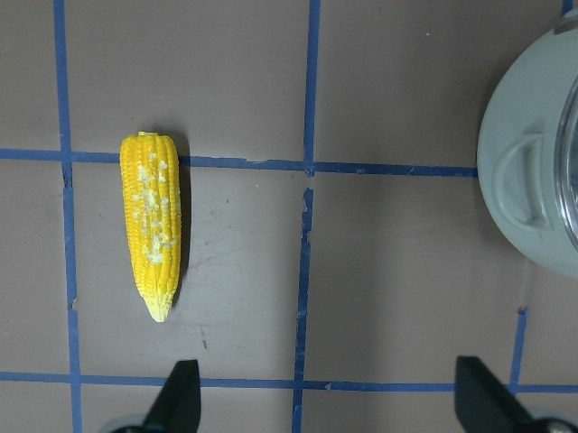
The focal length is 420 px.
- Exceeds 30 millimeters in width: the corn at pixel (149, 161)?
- yes
